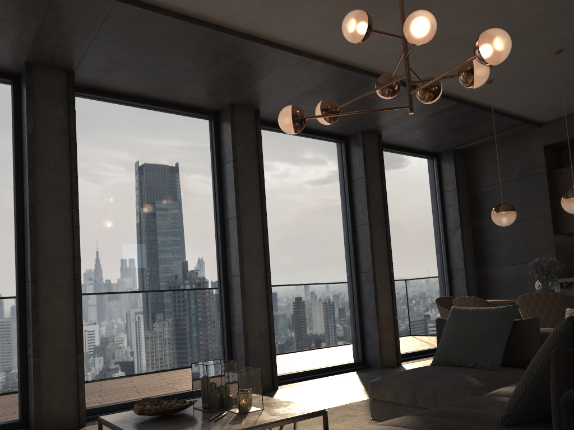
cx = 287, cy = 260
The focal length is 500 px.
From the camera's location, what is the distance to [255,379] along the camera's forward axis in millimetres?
2703

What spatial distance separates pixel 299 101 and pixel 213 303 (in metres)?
2.32

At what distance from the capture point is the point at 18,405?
403cm

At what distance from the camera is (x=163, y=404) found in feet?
9.23

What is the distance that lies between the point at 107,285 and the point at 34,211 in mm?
921

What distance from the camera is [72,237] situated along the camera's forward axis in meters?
4.16

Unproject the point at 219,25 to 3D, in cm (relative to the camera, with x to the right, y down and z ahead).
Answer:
(-52, -181, 382)

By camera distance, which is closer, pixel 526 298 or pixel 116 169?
pixel 526 298

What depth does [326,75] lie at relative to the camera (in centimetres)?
469

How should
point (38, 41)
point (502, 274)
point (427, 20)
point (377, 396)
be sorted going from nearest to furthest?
1. point (427, 20)
2. point (377, 396)
3. point (38, 41)
4. point (502, 274)

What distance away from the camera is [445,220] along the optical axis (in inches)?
297

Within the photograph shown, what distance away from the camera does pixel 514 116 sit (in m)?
6.30

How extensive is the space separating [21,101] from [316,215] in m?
3.34

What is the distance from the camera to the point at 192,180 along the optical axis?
517cm

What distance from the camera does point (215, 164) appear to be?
5.32 metres

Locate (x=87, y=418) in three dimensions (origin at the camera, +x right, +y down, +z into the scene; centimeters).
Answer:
(-170, 135, 421)

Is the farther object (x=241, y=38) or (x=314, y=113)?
(x=314, y=113)

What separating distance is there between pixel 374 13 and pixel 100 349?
11.9 feet

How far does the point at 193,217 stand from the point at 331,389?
224cm

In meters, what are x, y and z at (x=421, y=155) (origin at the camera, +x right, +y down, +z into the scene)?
(2.02, -1.57, 7.41)

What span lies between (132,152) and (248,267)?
1608 mm

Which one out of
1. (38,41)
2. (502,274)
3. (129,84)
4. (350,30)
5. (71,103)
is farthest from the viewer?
(502,274)

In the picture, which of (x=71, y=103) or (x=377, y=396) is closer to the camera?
(x=377, y=396)
